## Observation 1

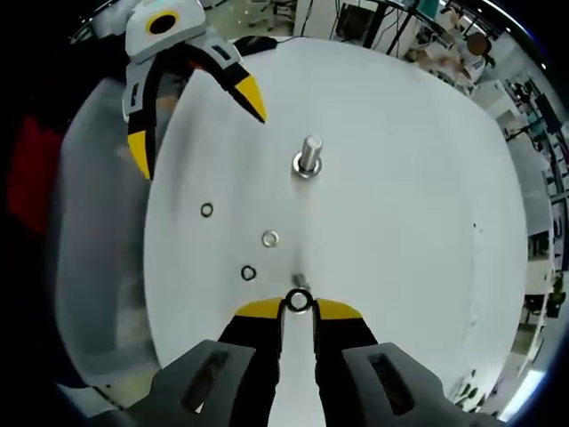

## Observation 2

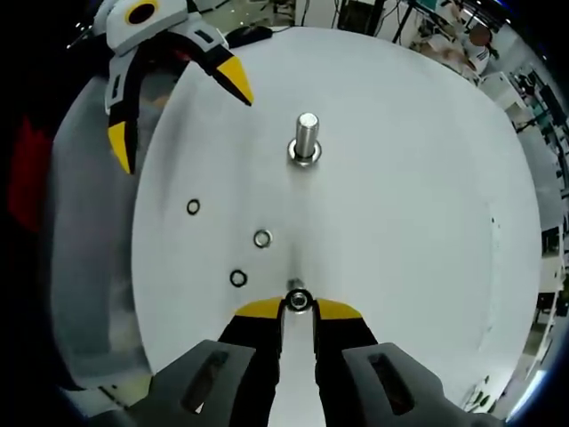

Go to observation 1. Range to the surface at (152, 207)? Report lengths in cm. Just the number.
22.3

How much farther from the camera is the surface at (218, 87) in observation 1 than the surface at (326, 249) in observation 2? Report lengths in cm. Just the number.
7.9

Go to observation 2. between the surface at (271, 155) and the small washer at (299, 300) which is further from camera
surface at (271, 155)

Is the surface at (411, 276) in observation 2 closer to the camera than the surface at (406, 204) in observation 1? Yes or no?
Yes

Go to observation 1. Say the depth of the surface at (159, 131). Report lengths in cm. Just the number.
24.9

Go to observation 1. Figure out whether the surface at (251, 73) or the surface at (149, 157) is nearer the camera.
surface at (149, 157)

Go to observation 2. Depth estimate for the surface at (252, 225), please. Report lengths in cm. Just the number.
19.4

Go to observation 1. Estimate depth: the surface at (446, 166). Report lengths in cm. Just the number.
26.8

